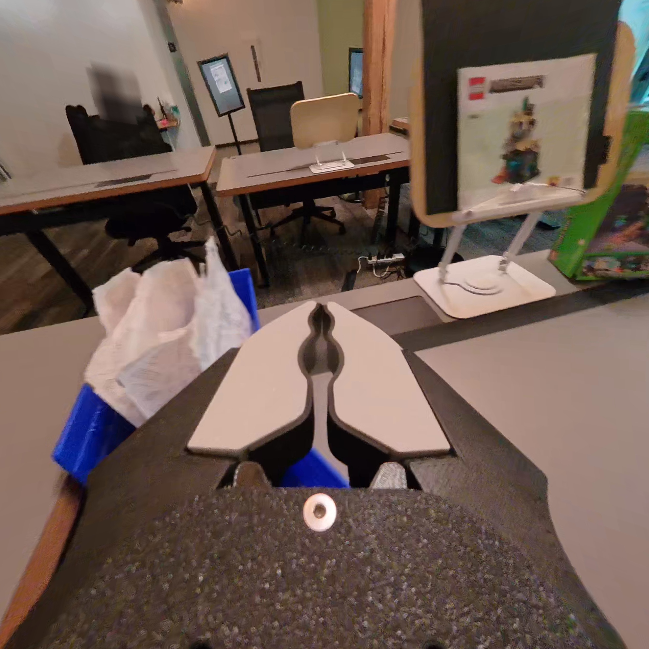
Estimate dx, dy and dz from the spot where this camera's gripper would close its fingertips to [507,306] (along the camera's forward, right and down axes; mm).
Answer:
(358, 339, -25)

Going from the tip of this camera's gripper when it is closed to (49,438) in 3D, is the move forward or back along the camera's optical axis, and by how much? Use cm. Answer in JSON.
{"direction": "forward", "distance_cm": 18.0}

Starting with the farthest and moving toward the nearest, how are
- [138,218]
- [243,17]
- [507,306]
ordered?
1. [243,17]
2. [138,218]
3. [507,306]

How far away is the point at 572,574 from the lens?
4.6 cm

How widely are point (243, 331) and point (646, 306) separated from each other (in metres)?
0.68

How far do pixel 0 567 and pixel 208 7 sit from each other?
7.23 metres

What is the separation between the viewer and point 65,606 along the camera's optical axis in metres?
0.04

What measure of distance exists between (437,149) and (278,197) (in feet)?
4.15

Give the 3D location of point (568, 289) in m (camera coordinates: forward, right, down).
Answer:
(0.526, 0.471, -0.068)

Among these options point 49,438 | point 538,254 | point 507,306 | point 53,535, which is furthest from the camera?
point 538,254

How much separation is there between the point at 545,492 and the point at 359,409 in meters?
0.33

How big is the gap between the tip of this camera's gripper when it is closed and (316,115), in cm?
156.7

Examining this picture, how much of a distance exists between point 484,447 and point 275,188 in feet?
5.33

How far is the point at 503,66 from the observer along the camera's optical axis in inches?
14.56

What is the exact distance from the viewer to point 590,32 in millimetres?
374

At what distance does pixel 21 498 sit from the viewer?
0.910 feet

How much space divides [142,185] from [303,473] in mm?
1506

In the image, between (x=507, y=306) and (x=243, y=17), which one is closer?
(x=507, y=306)

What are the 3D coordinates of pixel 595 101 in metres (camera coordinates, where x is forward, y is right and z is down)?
(0.401, 0.400, -0.329)

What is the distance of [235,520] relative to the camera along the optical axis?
0.156ft

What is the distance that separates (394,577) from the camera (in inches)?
1.65

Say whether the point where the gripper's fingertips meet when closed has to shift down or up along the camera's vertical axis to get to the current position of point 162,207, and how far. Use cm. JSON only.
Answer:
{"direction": "up", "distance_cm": 58.3}

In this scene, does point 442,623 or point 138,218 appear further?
point 138,218

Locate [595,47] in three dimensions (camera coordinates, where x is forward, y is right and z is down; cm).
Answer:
(38.0, 37.8, -38.6)

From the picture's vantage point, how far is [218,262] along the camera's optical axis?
1.385 ft

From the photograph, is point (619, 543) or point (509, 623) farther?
point (619, 543)

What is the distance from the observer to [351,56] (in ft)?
6.98
